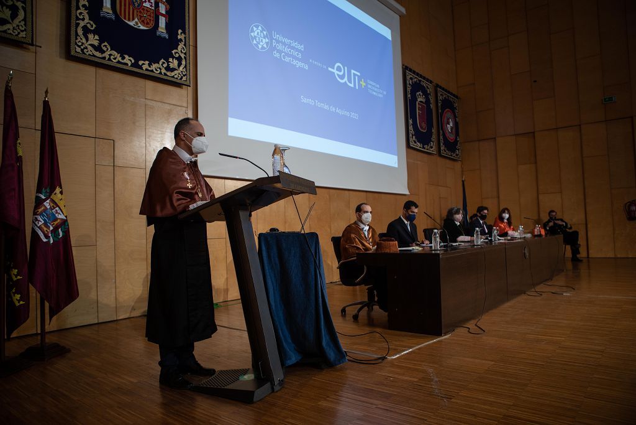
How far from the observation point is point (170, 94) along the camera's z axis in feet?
13.9

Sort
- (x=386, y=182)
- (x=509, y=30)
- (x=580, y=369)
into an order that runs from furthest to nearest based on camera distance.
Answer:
(x=509, y=30), (x=386, y=182), (x=580, y=369)

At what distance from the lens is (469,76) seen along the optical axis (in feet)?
32.8

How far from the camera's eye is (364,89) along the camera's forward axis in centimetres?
648

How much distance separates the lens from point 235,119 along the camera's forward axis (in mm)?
4457

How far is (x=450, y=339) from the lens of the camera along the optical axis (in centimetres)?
278

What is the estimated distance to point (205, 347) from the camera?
2777 millimetres

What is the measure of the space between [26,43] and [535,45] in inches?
371

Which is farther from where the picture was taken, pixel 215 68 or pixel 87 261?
pixel 215 68

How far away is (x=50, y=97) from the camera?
3393 millimetres

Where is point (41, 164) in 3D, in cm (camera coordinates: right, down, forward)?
(-178, -31, 271)

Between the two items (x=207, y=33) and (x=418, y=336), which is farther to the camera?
(x=207, y=33)

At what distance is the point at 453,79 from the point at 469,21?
1.40 meters

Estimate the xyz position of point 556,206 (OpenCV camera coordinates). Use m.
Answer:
(5.00, -0.12, 8.83)

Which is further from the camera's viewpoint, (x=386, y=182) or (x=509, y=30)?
(x=509, y=30)

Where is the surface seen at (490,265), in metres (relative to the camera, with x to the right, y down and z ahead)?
(1.53, 0.47, 3.73)

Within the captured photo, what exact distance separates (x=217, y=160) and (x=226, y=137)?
26 cm

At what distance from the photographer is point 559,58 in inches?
348

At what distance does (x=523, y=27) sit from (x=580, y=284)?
6.69 m

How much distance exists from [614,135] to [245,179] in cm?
761

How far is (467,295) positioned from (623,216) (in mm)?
6796

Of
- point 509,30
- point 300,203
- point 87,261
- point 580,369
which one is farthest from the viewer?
point 509,30

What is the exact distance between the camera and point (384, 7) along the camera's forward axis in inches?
288
